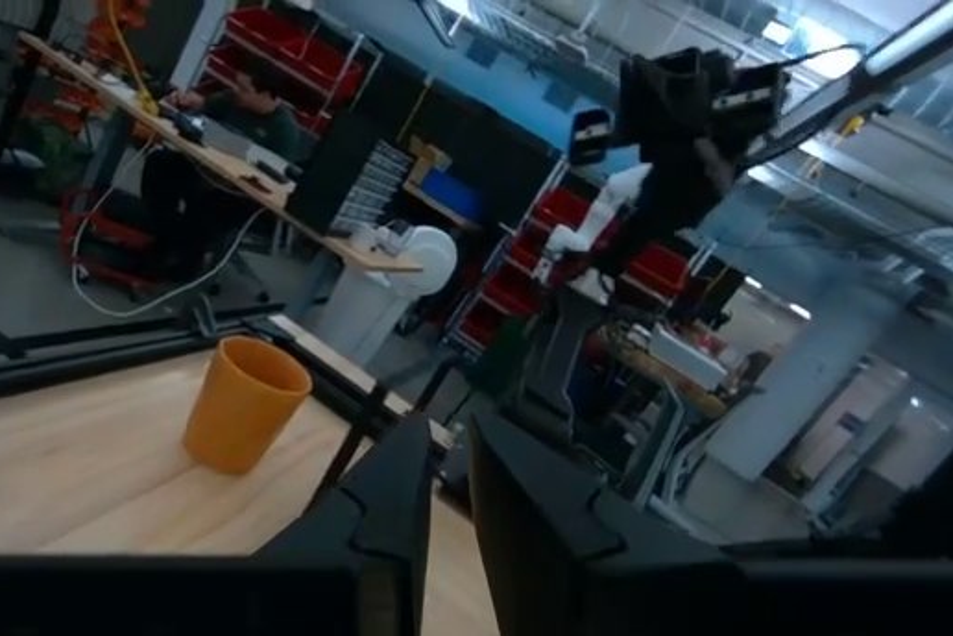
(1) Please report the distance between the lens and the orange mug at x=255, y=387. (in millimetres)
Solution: I'd estimate 489 mm.
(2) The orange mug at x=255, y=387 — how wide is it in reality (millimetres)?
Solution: Maybe 76 mm.
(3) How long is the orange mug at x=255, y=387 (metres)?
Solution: Around 0.121 m long.
